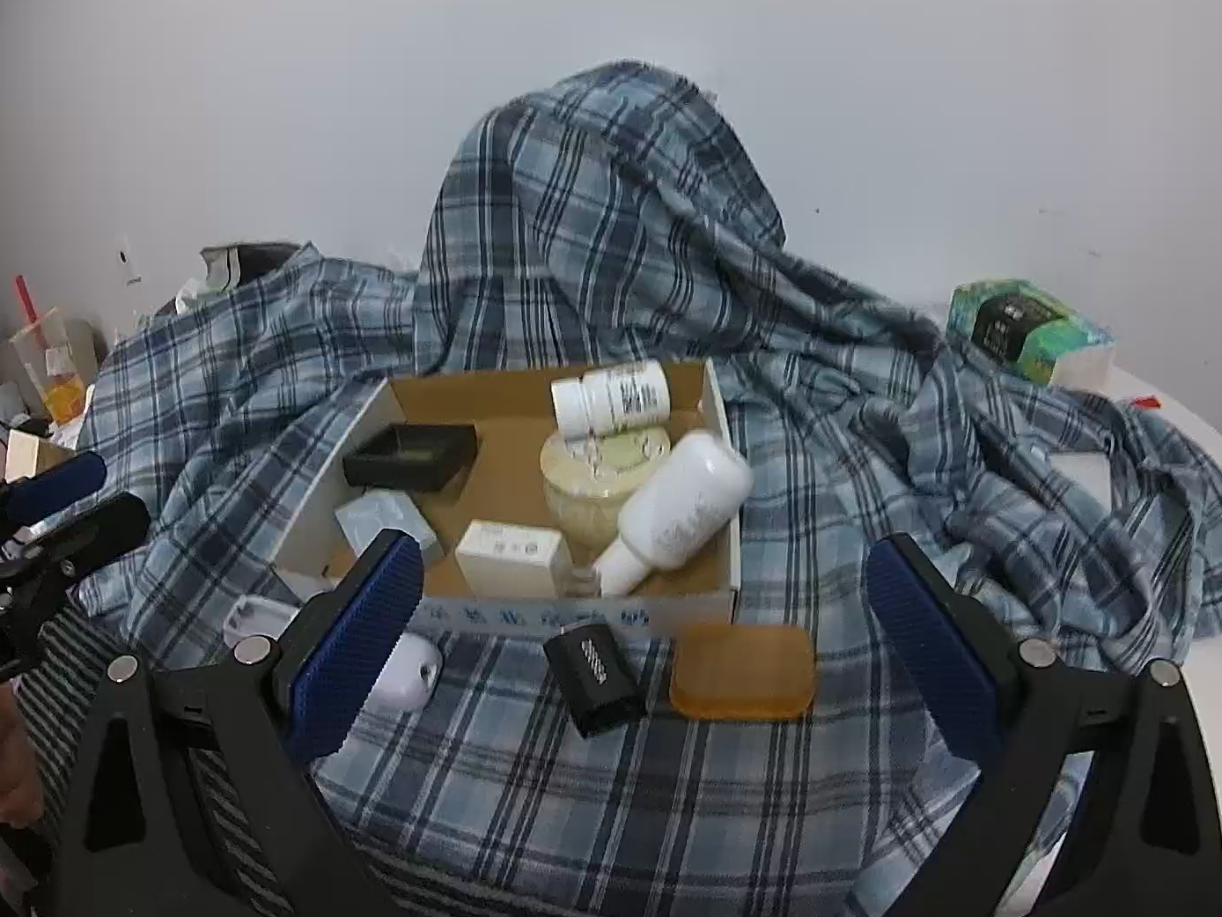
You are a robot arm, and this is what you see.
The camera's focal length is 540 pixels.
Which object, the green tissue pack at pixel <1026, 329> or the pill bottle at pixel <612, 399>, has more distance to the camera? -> the green tissue pack
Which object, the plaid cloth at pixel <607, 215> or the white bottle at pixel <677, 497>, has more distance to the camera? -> the plaid cloth
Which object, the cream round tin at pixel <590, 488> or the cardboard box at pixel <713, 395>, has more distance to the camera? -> the cardboard box
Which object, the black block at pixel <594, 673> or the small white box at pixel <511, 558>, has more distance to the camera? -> the small white box
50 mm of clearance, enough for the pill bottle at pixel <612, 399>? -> yep
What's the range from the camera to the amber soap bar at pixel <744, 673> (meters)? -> roughly 0.194 m
